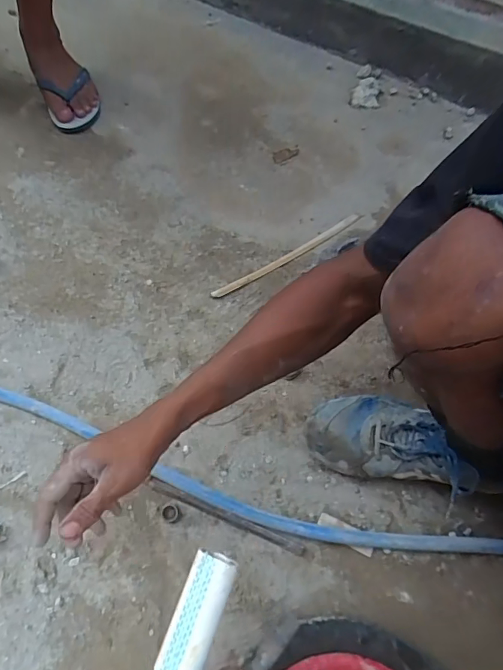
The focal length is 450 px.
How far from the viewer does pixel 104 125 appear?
885mm

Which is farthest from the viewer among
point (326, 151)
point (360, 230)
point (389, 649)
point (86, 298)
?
point (326, 151)

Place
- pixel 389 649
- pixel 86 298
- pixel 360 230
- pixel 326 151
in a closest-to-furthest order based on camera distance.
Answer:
pixel 389 649
pixel 86 298
pixel 360 230
pixel 326 151

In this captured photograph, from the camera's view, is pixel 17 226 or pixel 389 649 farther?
pixel 17 226

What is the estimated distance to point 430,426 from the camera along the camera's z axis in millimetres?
540

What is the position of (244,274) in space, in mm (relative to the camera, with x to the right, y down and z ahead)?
(-12, -96, 737)

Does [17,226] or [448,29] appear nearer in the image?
[17,226]

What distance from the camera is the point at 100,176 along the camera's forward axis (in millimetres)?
839

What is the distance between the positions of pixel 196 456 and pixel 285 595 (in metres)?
0.20

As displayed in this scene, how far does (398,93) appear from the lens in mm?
958

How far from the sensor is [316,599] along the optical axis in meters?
0.53

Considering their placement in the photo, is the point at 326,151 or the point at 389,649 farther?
the point at 326,151

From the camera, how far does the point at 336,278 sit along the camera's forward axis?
42.4cm

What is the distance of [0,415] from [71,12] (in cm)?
88.4

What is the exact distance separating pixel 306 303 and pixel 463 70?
748 mm

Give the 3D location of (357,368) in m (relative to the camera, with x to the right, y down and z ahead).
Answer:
(0.155, 0.051, 0.665)

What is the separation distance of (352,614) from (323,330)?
350 mm

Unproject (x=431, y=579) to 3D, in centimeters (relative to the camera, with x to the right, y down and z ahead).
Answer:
(22.0, 29.9, 54.0)

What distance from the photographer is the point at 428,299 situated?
9.76 inches

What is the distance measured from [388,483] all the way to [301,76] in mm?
819

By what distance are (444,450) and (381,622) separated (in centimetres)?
21.9

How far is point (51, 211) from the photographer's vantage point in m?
0.79

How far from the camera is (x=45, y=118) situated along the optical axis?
89.7 cm
